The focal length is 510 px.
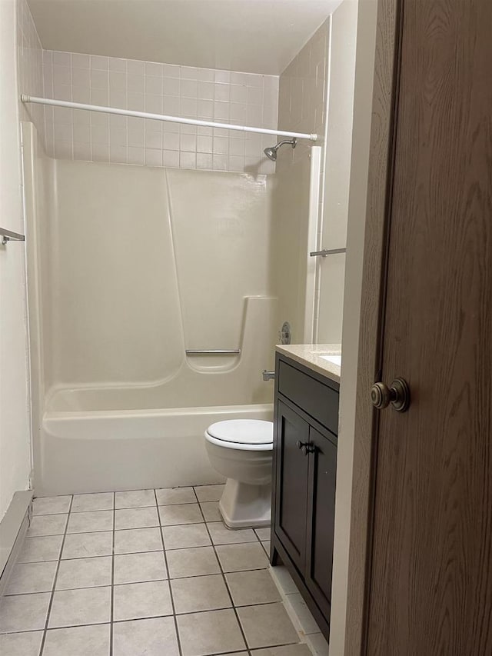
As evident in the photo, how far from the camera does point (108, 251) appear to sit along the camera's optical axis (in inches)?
123

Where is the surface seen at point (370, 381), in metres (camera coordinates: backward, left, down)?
(-1.00, -0.24, 0.11)

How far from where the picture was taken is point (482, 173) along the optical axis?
689 mm

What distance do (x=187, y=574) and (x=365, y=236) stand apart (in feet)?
4.89

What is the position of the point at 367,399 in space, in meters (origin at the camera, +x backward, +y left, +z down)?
(-1.02, -0.24, 0.14)

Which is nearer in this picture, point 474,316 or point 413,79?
point 474,316

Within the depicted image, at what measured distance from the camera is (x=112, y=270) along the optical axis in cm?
313

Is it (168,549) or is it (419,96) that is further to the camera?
(168,549)

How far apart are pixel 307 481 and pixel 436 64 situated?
3.99 ft

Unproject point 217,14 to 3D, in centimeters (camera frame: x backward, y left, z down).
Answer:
(-252, 14, -154)

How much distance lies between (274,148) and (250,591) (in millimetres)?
2307

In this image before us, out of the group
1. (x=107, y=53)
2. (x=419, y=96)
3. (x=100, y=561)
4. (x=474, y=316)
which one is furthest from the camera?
(x=107, y=53)

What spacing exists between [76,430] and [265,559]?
112 cm

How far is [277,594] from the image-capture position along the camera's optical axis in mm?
1812

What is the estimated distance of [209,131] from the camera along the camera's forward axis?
325 cm

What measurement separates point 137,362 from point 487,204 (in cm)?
277

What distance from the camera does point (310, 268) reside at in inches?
108

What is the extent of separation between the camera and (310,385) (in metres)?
1.59

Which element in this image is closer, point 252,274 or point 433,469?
point 433,469

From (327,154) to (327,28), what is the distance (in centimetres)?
60

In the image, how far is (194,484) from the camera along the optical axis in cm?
268

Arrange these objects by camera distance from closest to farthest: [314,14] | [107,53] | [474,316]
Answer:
1. [474,316]
2. [314,14]
3. [107,53]

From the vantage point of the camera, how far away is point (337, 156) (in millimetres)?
2488
